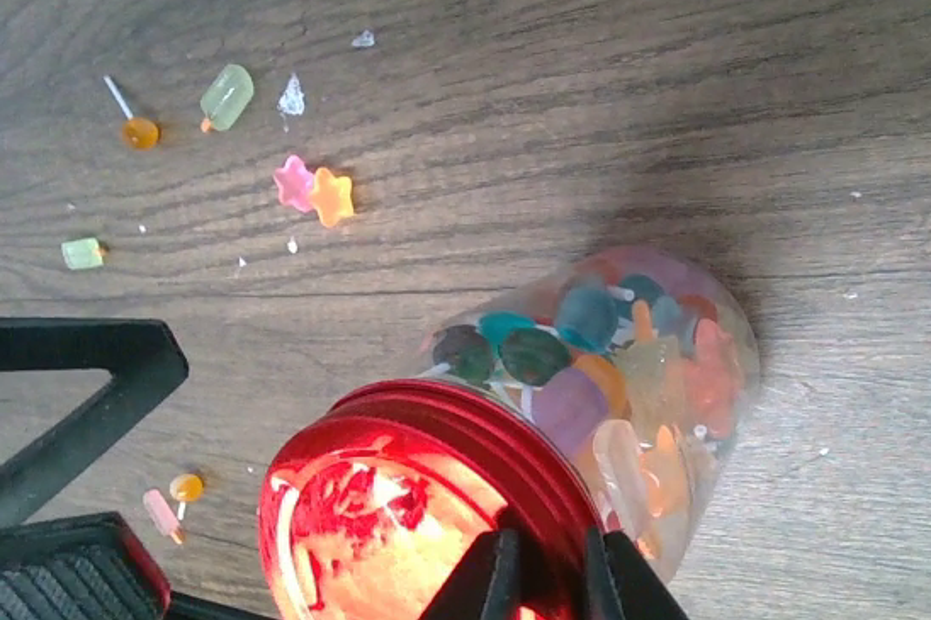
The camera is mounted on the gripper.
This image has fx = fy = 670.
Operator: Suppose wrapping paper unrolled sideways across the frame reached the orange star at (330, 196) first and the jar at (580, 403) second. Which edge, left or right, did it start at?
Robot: left
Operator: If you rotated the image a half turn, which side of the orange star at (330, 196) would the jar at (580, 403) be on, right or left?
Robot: left
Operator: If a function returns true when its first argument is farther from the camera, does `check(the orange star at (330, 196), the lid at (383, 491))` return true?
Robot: yes
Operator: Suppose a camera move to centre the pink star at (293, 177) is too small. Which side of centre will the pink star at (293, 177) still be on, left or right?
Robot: left
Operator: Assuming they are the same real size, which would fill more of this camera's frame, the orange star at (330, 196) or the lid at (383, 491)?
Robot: the lid
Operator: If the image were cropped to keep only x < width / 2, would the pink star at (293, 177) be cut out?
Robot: no
